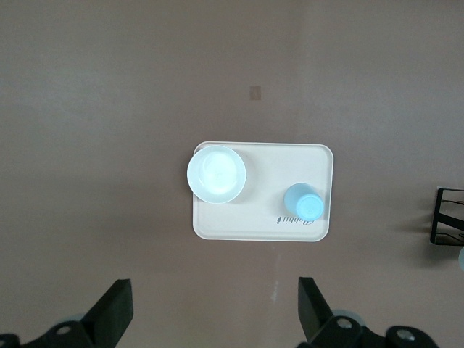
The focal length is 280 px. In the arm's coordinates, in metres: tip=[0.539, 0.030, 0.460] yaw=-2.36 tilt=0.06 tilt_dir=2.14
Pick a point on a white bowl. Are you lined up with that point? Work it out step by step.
White bowl: at (216, 172)
Spot straight below the gripper: (231, 177)
Error right in the image ≈ -0.033 m
Error up in the image ≈ 0.011 m
Image right, in the arm's axes = (cos(yaw), sin(yaw)) = (cos(-2.36), sin(-2.36)) = (-0.710, -0.704)
Image up, in the arm's axes = (-sin(yaw), cos(yaw)) = (0.704, -0.710)
Move = error right · image right + error up · image up = -0.033 · (-0.710, -0.704) + 0.011 · (0.704, -0.710) = (0.031, 0.015) m
Goal = tip + move = (0.539, 0.030) + (0.031, 0.015) = (0.570, 0.045) m
Distance to move = √(0.031² + 0.015²) = 0.034 m
Lined up (within 0.02 m)? 0.034 ≥ 0.02, so no
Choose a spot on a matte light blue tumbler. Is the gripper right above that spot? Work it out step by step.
Matte light blue tumbler: at (301, 201)
Spot straight below the gripper: (231, 177)
Error right in the image ≈ 0.136 m
Error up in the image ≈ -0.040 m
Image right, in the arm's axes = (cos(yaw), sin(yaw)) = (cos(-2.36), sin(-2.36)) = (-0.710, -0.704)
Image up, in the arm's axes = (-sin(yaw), cos(yaw)) = (0.704, -0.710)
Move = error right · image right + error up · image up = 0.136 · (-0.710, -0.704) + (-0.040) · (0.704, -0.710) = (-0.125, -0.067) m
Goal = tip + move = (0.539, 0.030) + (-0.125, -0.067) = (0.414, -0.037) m
Distance to move = √((-0.125)² + (-0.067)²) = 0.142 m
Lined up (within 0.02 m)? 0.142 ≥ 0.02, so no
